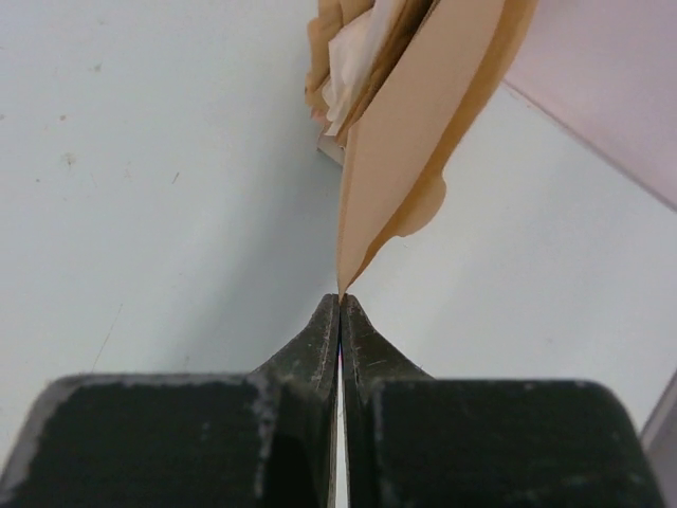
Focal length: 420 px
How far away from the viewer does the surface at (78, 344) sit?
33.5 centimeters.
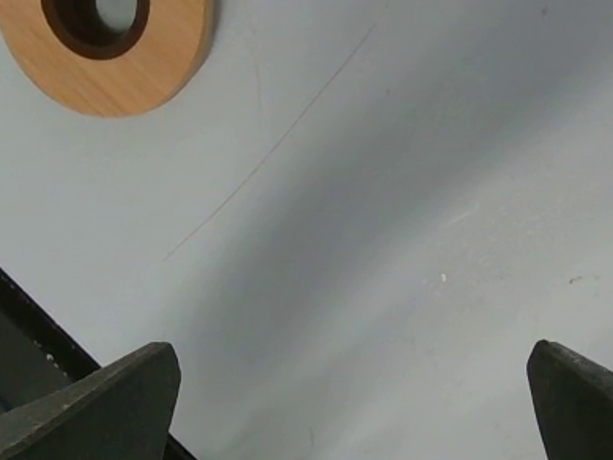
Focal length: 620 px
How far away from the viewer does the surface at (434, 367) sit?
36.3 centimeters.
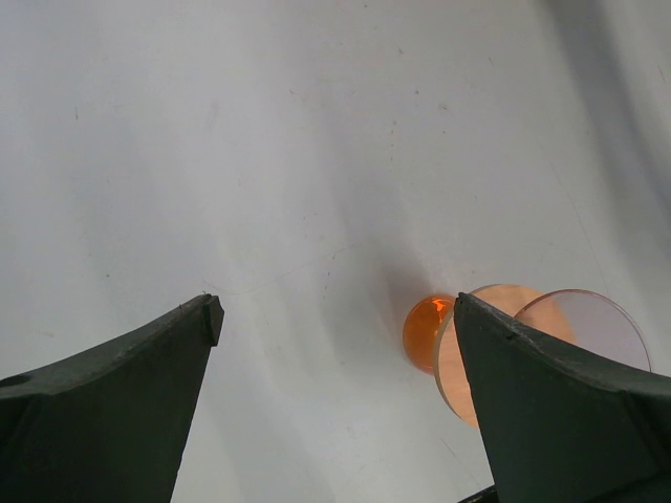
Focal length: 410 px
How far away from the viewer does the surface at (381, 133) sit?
46.1 centimeters.
